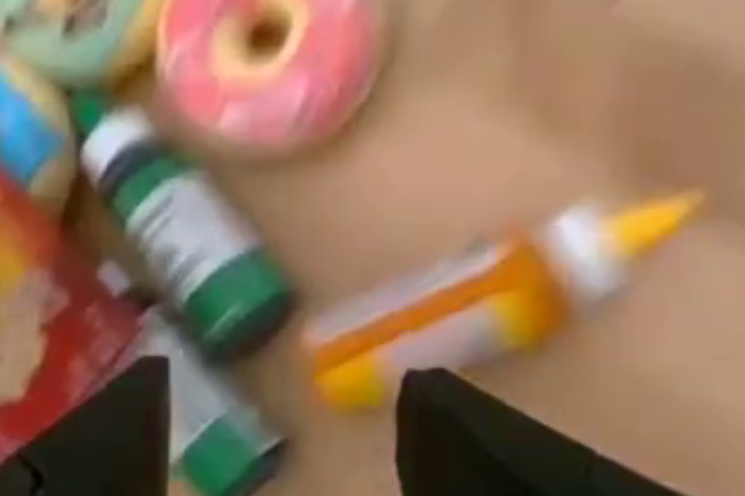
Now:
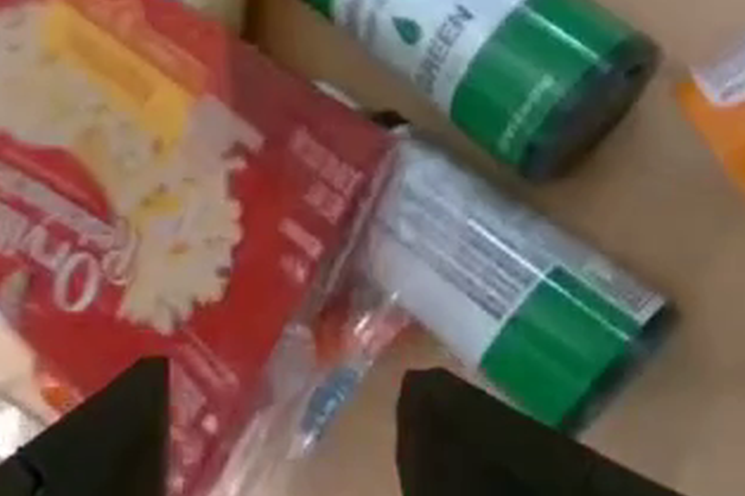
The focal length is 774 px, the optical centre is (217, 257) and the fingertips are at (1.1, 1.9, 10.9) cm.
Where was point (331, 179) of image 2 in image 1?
[106, 338]
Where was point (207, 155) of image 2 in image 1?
[29, 303]
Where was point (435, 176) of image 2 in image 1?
[169, 345]
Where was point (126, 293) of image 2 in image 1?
out of view
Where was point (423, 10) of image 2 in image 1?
[180, 244]
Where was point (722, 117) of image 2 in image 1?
[316, 347]
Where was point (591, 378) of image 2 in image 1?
[233, 479]
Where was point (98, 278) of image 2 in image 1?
out of view
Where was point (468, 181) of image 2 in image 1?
[190, 348]
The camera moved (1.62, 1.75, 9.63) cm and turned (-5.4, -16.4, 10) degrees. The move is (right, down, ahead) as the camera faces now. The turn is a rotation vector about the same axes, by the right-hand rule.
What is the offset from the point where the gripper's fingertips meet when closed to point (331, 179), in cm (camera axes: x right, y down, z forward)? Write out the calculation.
Same point in image 1: (106, 338)
Lens distortion: small
Corrected for the turn = (106, 338) rotated by (5.4, 16.4, -10) degrees = (337, 263)
Disparity in y = 263 - 179 = 84 px
Pixels from centre = 263 - 257 = 6 px
Depth = (focal length * move down - pixels from centre * move ahead) / disparity = (774 * 1.75 - 6 * 9.63) / 84 = (1354.5 - 57.78) / 84 = 1296.72 / 84 = 15.4 cm
Right of the camera = (x - centre x) * depth / focal length = (331 - 217) * 15.4 / 774 = 2.3 cm
Down from the camera = (y - centre y) * depth / focal length = (179 - 257) * 15.4 / 774 = -1.6 cm
From the fingertips = (right, down, depth) - fingertips = (2.3, -1.6, 15.4) - (1.1, 1.9, 10.9) = (1.2, -3.5, 4.5) cm
Between the fingers? no
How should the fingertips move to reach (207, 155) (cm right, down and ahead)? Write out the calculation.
Same point in image 1: (29, 303)
Lens distortion: small
Corrected for the turn = (29, 303) rotated by (5.4, 16.4, -10) degrees = (258, 242)
Disparity in y = 242 - 155 = 87 px
Pixels from centre = 242 - 257 = -15 px
Depth = (focal length * move down - pixels from centre * move ahead) / disparity = (774 * 1.75 - (-15) * 9.63) / 87 = (1354.5 - (-144.45)) / 87 = 1498.95 / 87 = 17.2 cm
Right of the camera = (x - centre x) * depth / focal length = (207 - 217) * 17.2 / 774 = -0.2 cm
Down from the camera = (y - centre y) * depth / focal length = (155 - 257) * 17.2 / 774 = -2.3 cm
From the fingertips = (right, down, depth) - fingertips = (-0.2, -2.3, 17.2) - (1.1, 1.9, 10.9) = (-1.3, -4.2, 6.3) cm
Between the fingers? no
